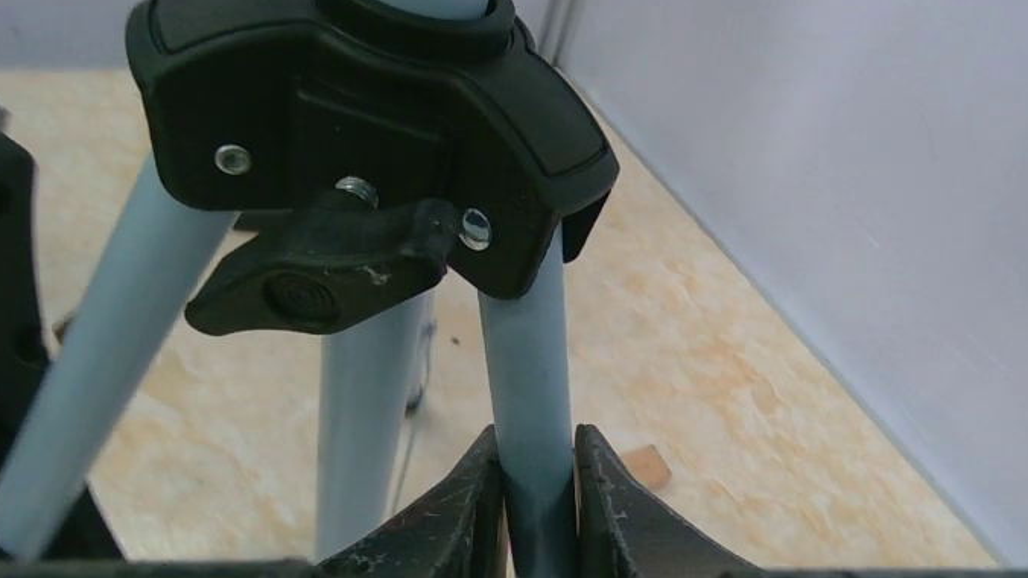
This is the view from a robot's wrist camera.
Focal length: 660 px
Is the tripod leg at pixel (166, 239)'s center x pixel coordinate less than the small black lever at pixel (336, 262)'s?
yes
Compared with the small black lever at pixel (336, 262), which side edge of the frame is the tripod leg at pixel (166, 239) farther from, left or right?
right
